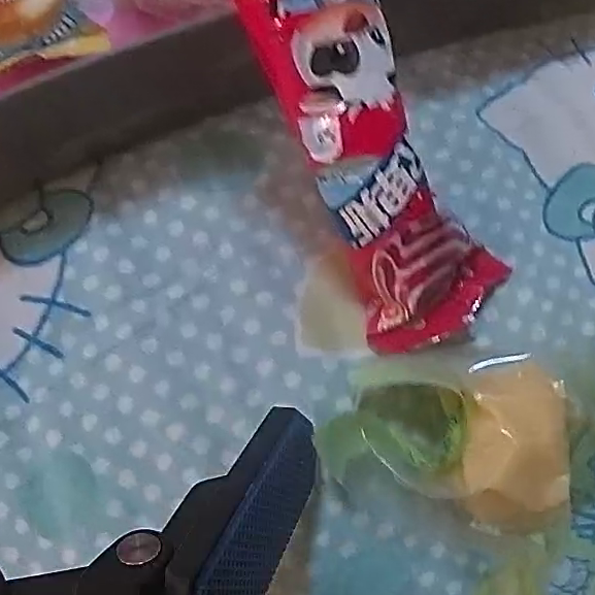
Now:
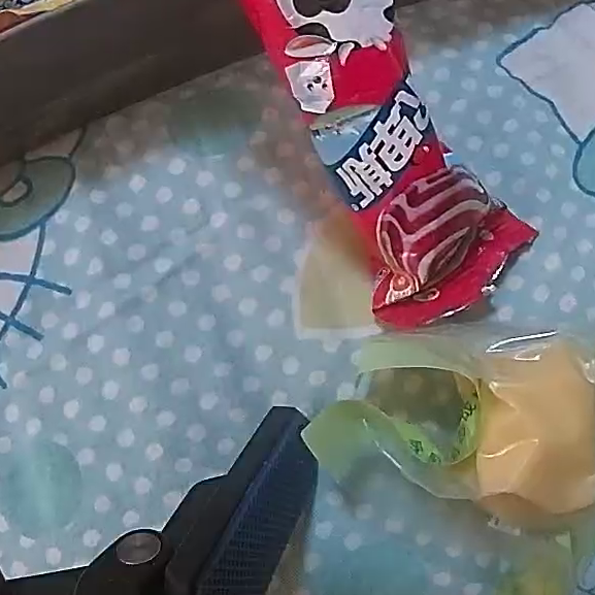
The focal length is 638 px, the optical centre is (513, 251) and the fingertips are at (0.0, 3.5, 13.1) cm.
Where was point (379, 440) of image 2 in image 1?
[373, 445]
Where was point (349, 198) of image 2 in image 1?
[348, 236]
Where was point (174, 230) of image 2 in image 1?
[186, 260]
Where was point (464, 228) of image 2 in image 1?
[448, 265]
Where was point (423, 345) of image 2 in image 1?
[412, 366]
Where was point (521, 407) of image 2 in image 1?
[501, 415]
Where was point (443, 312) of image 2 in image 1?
[429, 338]
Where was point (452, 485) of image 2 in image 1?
[439, 486]
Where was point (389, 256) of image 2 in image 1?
[382, 288]
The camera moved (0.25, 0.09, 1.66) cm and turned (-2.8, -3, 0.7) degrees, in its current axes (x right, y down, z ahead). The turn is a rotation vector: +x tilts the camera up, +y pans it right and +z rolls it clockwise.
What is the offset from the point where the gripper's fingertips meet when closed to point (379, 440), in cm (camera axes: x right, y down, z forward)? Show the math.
Match in image 1: (373, 445)
Lens distortion: too large to triangulate
Depth ≈ 11.1 cm
Right of the camera ≈ -2.4 cm
Down from the camera ≈ 3.5 cm
From the fingertips = (right, down, depth) − fingertips = (-2.4, 3.5, 11.1) − (0.0, 3.5, 13.1) = (-2.4, 0.0, -2.0) cm
Would closing now pinch that exact spot? maybe
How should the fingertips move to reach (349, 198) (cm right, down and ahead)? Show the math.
Match in image 1: (348, 236)
Lens distortion: small
With the camera's turn undone = (348, 236) rotated by (2.8, 3, -0.7) degrees = (383, 207)
Shift in x = 383 − 349 = 34 px
Pixels from centre = 383 − 513 = -130 px
Depth = (focal length × move right − pixels from centre × move ahead) / shift = (638 × 0.25 − (-130) × 1.66) / 34 = (159.5 − (-215.8)) / 34 = 375.3 / 34 = 11.0 cm
Right of the camera = (x − centre x) × depth / focal length = (349 − 513) × 11.0 / 638 = -2.8 cm
Down from the camera = (y − centre y) × depth / focal length = (198 − 251) × 11.0 / 638 = -0.9 cm
From the fingertips = (right, down, depth) − fingertips = (-2.8, -0.9, 11.0) − (0.0, 3.5, 13.1) = (-2.8, -4.4, -2.1) cm
Would closing now pinch that exact spot? no
